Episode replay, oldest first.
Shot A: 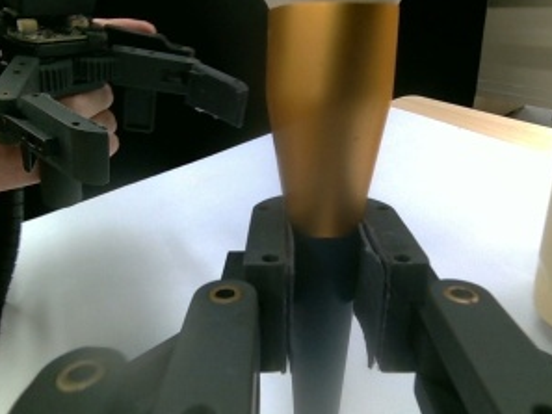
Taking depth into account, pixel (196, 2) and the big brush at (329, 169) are 101 cm apart.
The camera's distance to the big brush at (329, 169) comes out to 8 cm.
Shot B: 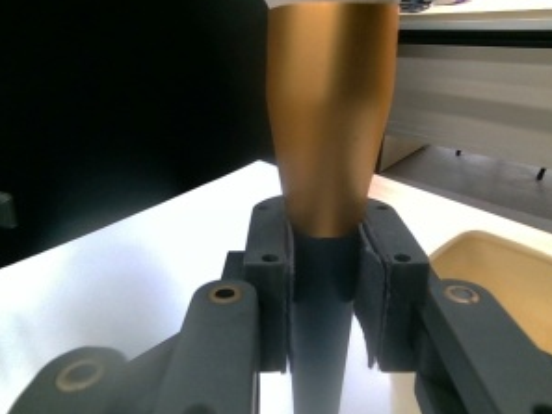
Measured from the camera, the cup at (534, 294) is 21 cm away.
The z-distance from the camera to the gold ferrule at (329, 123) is 7 cm.
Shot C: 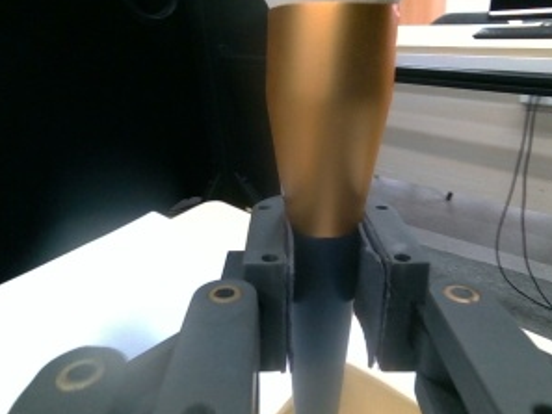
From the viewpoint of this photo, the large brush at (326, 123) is 7 cm away.
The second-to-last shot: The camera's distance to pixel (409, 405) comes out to 21 cm.
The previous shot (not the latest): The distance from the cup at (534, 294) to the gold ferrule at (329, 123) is 20 cm.
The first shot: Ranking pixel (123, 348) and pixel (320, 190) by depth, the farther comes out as pixel (123, 348).
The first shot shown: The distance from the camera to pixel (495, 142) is 42 cm.
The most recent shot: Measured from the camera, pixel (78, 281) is 45 cm away.
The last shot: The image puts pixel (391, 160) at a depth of 152 cm.
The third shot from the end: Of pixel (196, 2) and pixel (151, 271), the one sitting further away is pixel (196, 2).
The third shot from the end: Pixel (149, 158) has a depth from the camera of 100 cm.
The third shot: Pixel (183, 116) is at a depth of 141 cm.
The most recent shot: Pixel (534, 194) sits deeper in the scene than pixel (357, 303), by 113 cm.
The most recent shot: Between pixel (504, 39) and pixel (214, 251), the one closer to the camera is pixel (214, 251).
